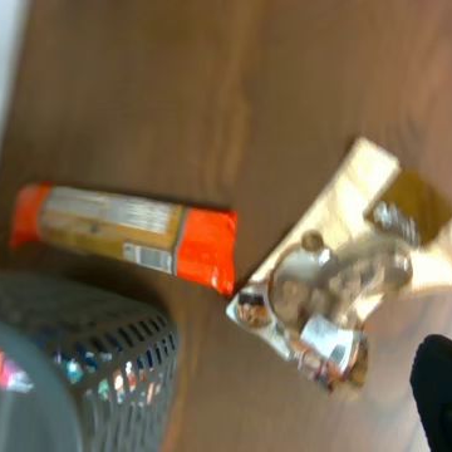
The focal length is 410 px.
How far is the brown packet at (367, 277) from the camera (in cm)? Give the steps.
Physical size ≈ 21.0 cm
Opposite edges: (298, 366), (436, 191)
Size in pixels = √((436 - 298)² + (366 - 191)²) = 223 px
Distance from the camera = focal length × physical size / size in pixels = 410 × 21.0 / 223 = 38.6 cm
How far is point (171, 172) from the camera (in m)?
0.49
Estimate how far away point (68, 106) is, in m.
0.54
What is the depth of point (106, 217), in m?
0.47
